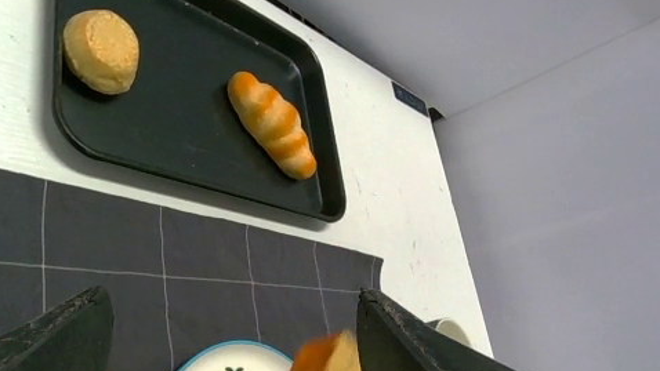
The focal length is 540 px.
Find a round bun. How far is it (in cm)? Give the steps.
Position in the image: (101, 44)
Opposite edges: (101, 10), (101, 91)
Apparent size = 91 - 10 = 81 px
True size: about 6.3 cm
Distance = focal length * true size / apparent size = 540 * 6.3 / 81 = 42.0 cm
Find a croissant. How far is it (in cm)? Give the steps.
Position in the image: (269, 117)
Opposite edges: (232, 76), (315, 168)
Apparent size = sqrt((315 - 232)^2 + (168 - 76)^2) = 124 px
True size: about 12.9 cm
Distance = focal length * true size / apparent size = 540 * 12.9 / 124 = 56.2 cm
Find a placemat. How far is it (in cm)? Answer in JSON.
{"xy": [21, 242], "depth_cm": 35.6}
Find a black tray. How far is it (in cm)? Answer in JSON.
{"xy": [174, 127], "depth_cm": 49.1}
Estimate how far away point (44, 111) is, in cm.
40.3
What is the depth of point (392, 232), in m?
0.72
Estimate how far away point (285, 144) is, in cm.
56.0
